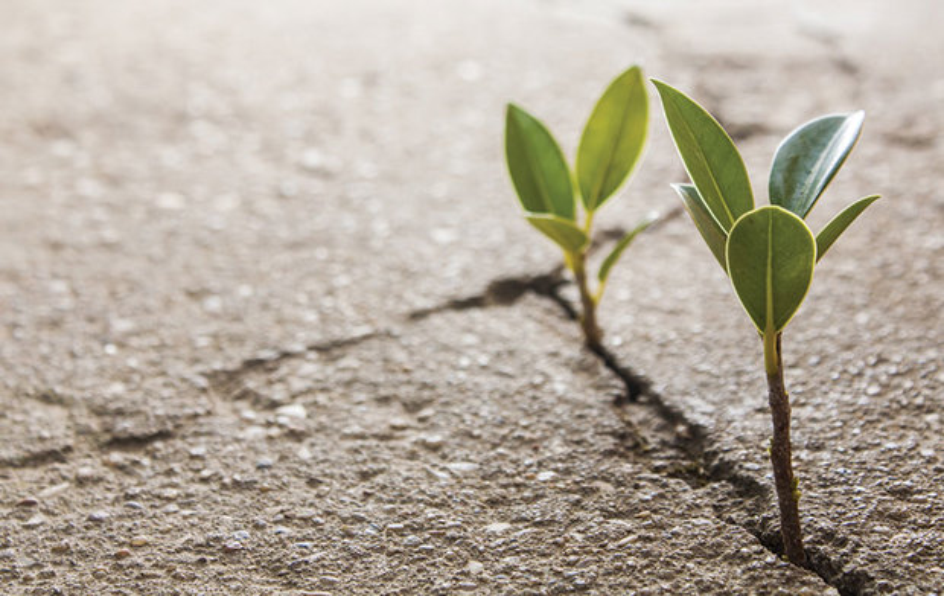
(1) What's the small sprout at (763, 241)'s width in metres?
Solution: 0.045 m
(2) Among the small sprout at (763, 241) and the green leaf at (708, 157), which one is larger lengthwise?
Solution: the small sprout
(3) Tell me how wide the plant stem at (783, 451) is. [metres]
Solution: 0.005 m
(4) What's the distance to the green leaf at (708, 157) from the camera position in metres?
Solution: 0.398 m
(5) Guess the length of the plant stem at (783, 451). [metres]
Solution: 0.060 m
